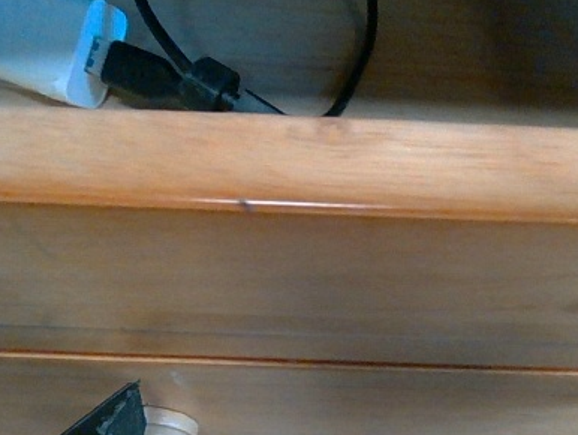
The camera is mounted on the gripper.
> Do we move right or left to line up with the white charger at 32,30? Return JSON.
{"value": "left"}
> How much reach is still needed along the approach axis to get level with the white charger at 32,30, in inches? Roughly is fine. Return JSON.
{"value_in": 6}
